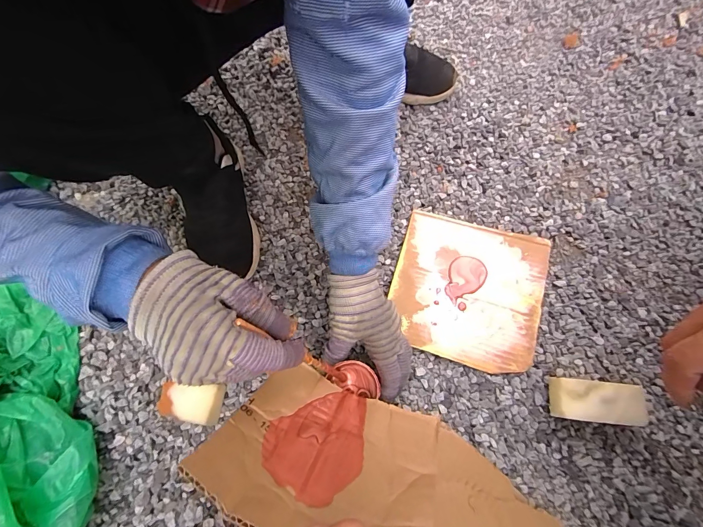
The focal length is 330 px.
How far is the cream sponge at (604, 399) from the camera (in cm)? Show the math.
Opposite edges: (548, 397), (647, 408)
Physical span ~ 10.7 cm
Span in the image = sqrt((647 - 548)**2 + (408 - 397)**2) = 100 px
Distance = focal length * physical span / span in the image = 330 * 10.7 / 100 = 35.3 cm
